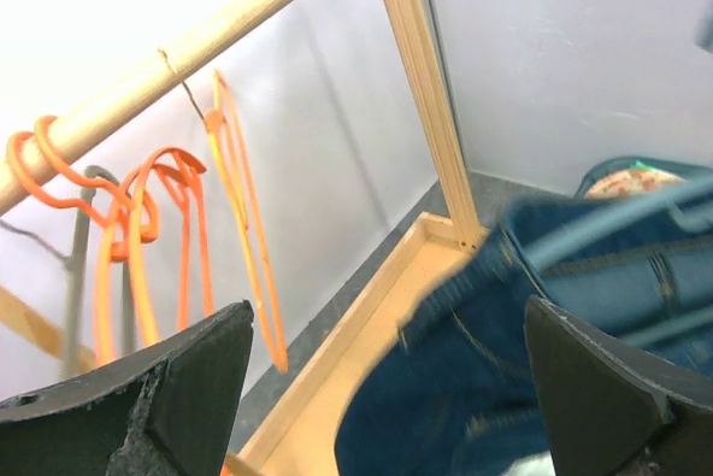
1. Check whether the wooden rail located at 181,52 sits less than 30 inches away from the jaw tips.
Yep
